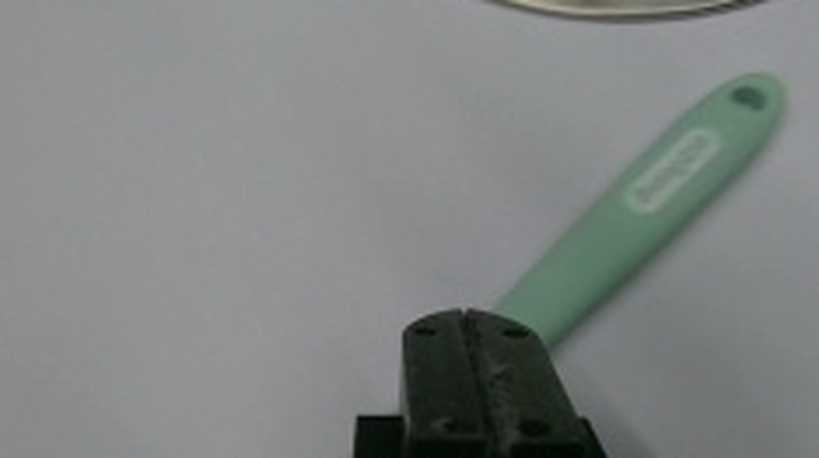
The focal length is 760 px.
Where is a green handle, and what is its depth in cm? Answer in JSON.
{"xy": [635, 208], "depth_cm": 14.9}
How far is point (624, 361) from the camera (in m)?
0.139
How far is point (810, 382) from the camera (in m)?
0.134
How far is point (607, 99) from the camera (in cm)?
16.1
